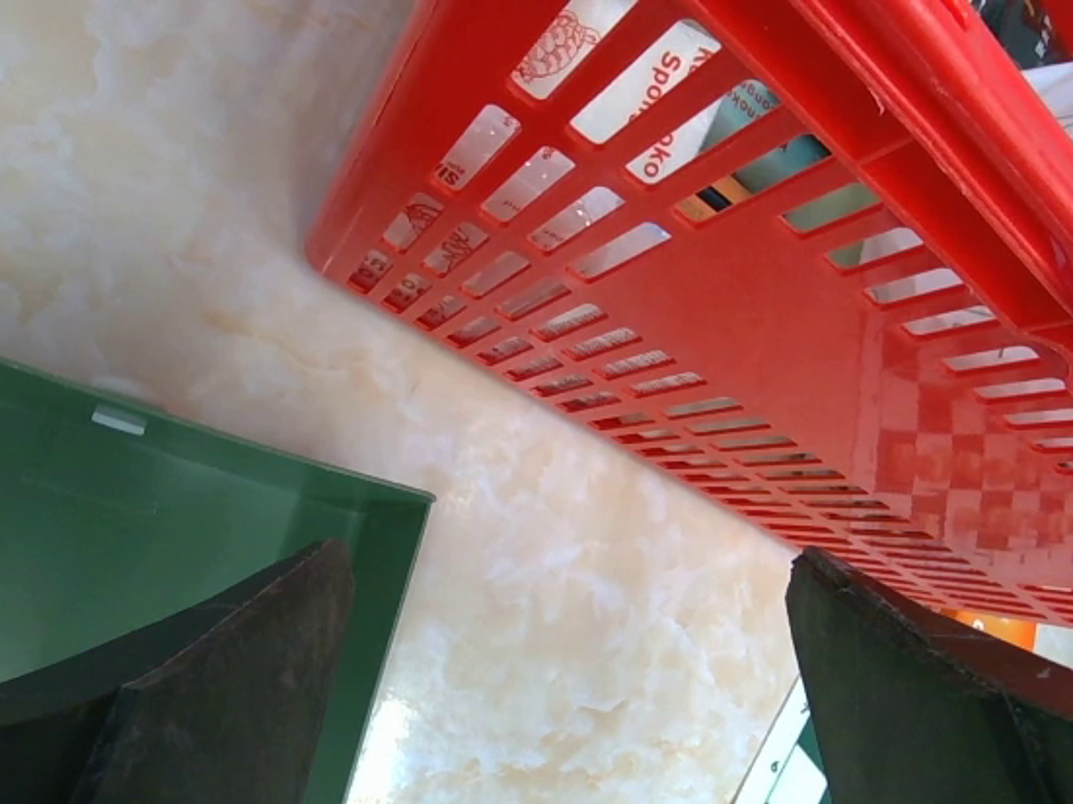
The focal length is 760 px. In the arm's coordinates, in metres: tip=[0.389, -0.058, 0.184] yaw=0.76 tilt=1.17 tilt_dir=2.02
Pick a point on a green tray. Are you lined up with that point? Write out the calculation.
Green tray: pixel (88, 514)
Spot straight below the gripper: (309, 590)
Gap right in the image ≈ -0.073 m
Gap up in the image ≈ 0.023 m
Image right, in the arm's axes = (cos(yaw), sin(yaw)) = (cos(0.76), sin(0.76)) = (0.725, 0.689)
Image up, in the arm's axes = (-sin(yaw), cos(yaw)) = (-0.689, 0.725)
Move = gap right × image right + gap up × image up = -0.073 × (0.725, 0.689) + 0.023 × (-0.689, 0.725) = (-0.069, -0.034) m
Goal = tip + move = (0.389, -0.058) + (-0.069, -0.034) = (0.320, -0.092) m
Length of the move = √((-0.069)² + (-0.034)²) = 0.077 m
Lined up (within 0.02 m)? 0.077 ≥ 0.02, so no
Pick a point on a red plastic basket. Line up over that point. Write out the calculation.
Red plastic basket: pixel (998, 485)
Spot straight below the gripper: (309, 590)
Gap right in the image ≈ 0.172 m
Gap up in the image ≈ 0.033 m
Image right, in the arm's axes = (cos(yaw), sin(yaw)) = (cos(0.76), sin(0.76)) = (0.725, 0.689)
Image up, in the arm's axes = (-sin(yaw), cos(yaw)) = (-0.689, 0.725)
Move = gap right × image right + gap up × image up = 0.172 × (0.725, 0.689) + 0.033 × (-0.689, 0.725) = (0.102, 0.142) m
Goal = tip + move = (0.389, -0.058) + (0.102, 0.142) = (0.491, 0.084) m
Length of the move = √(0.102² + 0.142²) = 0.175 m
Lined up already (within 0.02 m)? 0.175 ≥ 0.02, so no
